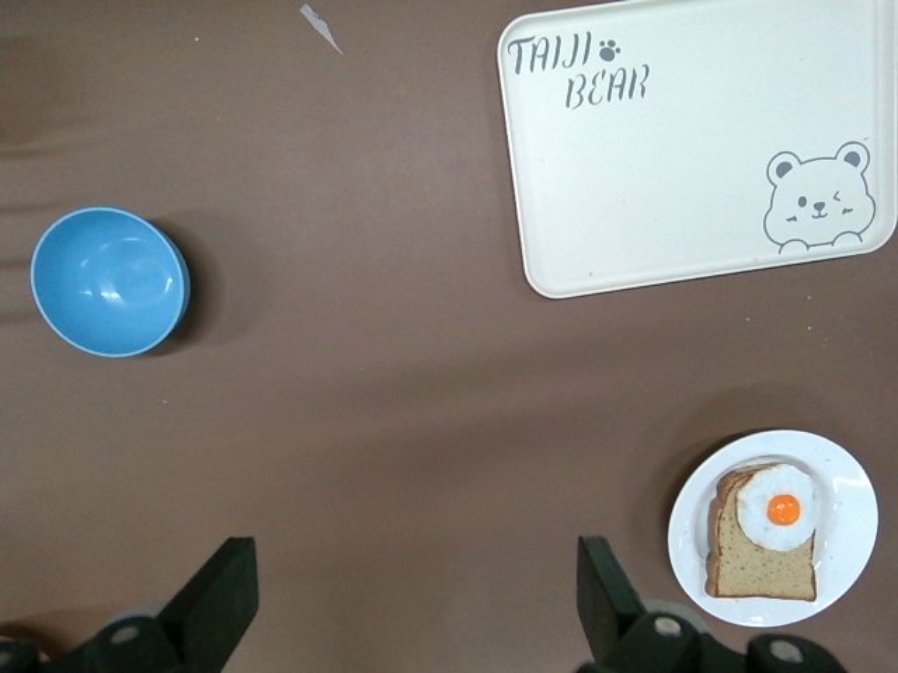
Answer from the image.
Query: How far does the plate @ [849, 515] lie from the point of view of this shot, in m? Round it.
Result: 0.58 m
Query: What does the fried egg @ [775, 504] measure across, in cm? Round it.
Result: 8 cm
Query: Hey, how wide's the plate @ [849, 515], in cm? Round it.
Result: 22 cm
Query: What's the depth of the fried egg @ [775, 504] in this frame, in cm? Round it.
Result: 56 cm
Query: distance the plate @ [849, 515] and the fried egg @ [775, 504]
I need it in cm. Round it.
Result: 10 cm
